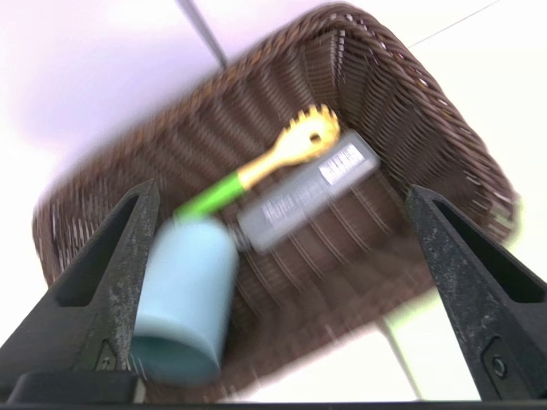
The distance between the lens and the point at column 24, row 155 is 0.27 m.
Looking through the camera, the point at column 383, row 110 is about 0.28 m away.
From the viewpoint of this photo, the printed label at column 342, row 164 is 0.31 m away.
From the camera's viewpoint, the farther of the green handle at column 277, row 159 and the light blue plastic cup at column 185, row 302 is the green handle.
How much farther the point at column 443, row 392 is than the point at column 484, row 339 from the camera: 0.19 m.
